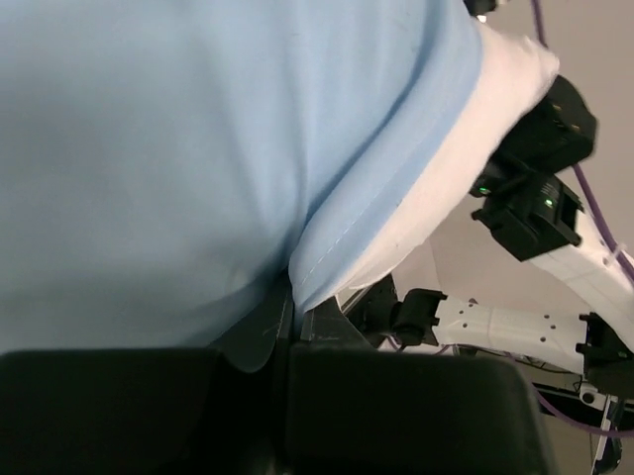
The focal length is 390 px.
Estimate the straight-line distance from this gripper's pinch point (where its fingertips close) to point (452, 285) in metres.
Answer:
0.852

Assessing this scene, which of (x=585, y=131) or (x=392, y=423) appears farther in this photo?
(x=585, y=131)

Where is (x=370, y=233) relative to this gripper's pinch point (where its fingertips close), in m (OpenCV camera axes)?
(0.024, -0.019, -0.019)

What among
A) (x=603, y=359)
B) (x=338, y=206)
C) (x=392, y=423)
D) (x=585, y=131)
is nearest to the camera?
(x=392, y=423)

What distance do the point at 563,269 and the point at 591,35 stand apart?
16.74 inches

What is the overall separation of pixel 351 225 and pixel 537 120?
25.7 centimetres

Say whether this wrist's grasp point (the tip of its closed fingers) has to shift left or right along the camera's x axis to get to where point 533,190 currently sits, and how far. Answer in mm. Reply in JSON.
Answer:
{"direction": "right", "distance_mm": 198}

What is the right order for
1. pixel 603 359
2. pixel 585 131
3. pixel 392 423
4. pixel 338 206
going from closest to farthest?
pixel 392 423, pixel 338 206, pixel 585 131, pixel 603 359

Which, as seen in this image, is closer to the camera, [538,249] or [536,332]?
[538,249]

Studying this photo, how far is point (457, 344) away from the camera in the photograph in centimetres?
60.4

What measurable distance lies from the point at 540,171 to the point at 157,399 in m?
0.377

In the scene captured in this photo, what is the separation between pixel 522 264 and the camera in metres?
0.804

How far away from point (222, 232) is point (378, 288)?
63.1 centimetres

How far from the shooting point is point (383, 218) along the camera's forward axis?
13.4 centimetres

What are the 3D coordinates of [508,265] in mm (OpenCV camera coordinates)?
(408, 52, 823)

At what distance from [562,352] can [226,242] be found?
50.6cm

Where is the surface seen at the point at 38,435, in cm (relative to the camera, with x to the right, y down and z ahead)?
(-2.2, 1.5, 3.0)

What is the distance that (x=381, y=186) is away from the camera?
13.6 centimetres

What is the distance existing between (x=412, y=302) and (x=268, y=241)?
542 mm

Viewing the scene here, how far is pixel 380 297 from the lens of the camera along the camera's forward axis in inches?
28.90

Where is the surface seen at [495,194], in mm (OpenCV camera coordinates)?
(168, -44, 364)

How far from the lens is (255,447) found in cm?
6.1

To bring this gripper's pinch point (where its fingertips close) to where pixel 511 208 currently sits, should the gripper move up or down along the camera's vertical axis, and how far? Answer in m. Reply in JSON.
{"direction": "up", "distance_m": 0.046}

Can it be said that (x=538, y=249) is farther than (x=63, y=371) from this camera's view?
Yes

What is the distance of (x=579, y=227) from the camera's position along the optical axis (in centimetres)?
36.5

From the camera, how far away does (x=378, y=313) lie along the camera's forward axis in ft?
2.245

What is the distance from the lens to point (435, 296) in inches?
24.68
